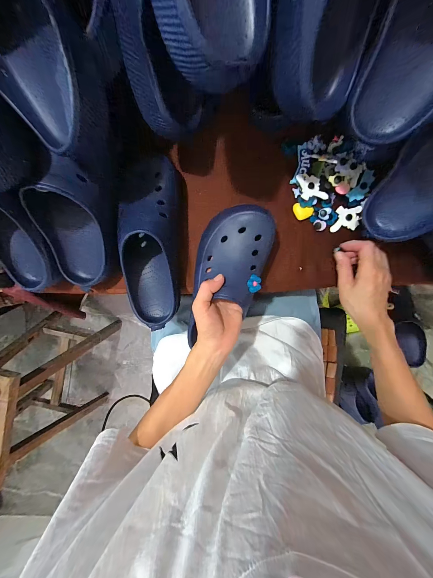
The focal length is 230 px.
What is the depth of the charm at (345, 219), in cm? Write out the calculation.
Edges: (329, 231), (362, 206)
Real span ≈ 6.8 cm
Apparent span = sqrt((362 - 329)^2 + (231 - 206)^2) = 41 px
Distance from the camera = focal length * real span / apparent span = 230 * 6.8 / 41 = 38.1 cm
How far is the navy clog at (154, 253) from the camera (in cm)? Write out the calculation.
Edges: (160, 155), (152, 330)
Real span ≈ 27.0 cm
Apparent span = sqrt((160 - 152)^2 + (330 - 155)^2) = 175 px
Distance from the camera = focal length * real span / apparent span = 230 * 27.0 / 175 = 35.5 cm
